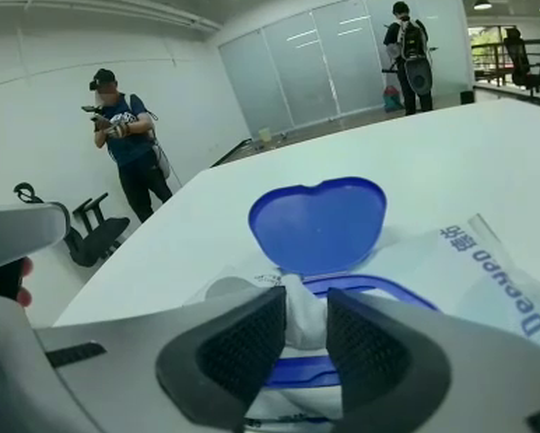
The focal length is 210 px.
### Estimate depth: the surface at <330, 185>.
About 0.168 m.

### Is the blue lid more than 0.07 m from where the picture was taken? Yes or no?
Yes.

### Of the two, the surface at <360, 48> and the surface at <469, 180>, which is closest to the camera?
The surface at <469, 180>.

